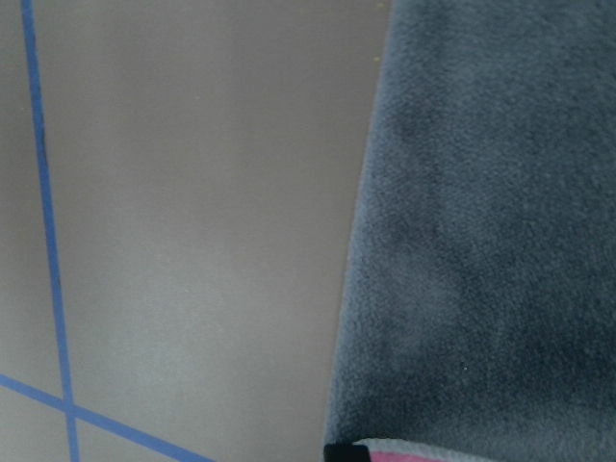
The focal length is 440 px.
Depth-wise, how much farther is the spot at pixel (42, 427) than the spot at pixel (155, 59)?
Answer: 0.13 meters
